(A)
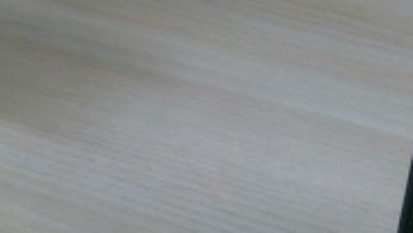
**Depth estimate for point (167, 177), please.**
Estimated at 10.8 centimeters.

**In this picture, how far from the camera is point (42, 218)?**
It's roughly 10.0 centimeters from the lens.

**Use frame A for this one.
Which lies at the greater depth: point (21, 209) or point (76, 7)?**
Point (76, 7) is deeper.

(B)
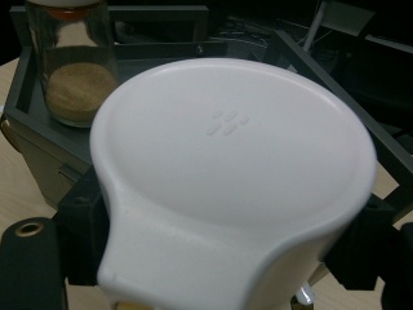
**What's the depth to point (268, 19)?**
Roughly 267.2 centimeters from the viewpoint.

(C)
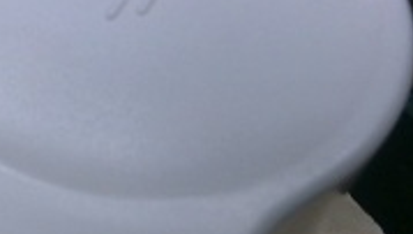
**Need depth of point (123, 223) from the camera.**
About 5.5 centimeters from the camera.

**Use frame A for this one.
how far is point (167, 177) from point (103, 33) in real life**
Close to 4.6 centimeters.

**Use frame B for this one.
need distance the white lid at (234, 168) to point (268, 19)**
Somewhere around 295.1 centimeters.

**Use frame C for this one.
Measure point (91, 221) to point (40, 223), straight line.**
0.6 centimeters or so.

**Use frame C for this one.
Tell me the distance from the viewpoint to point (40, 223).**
Depth: 5.4 centimeters.

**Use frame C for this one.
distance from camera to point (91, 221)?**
The camera is 5.4 centimeters from point (91, 221).

